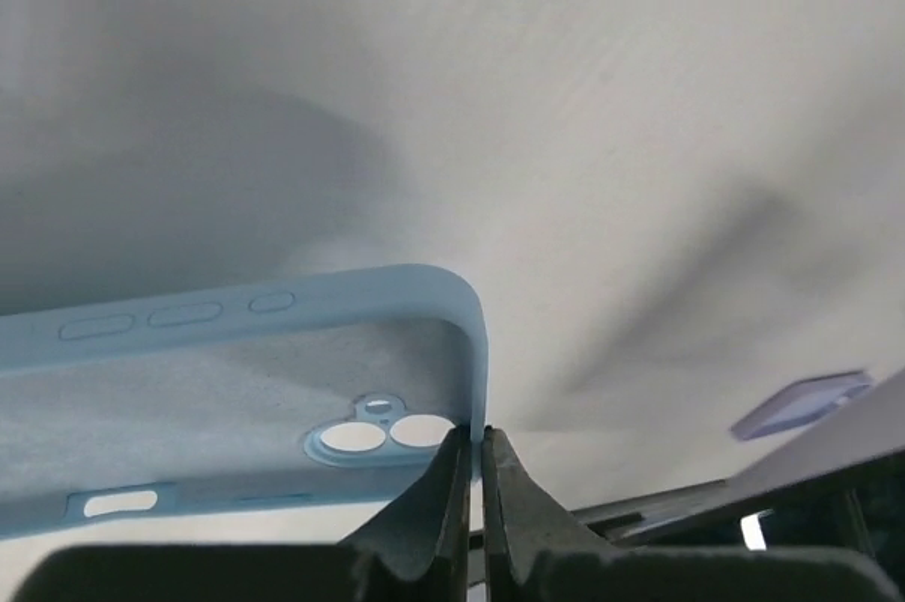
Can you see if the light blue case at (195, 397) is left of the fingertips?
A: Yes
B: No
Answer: A
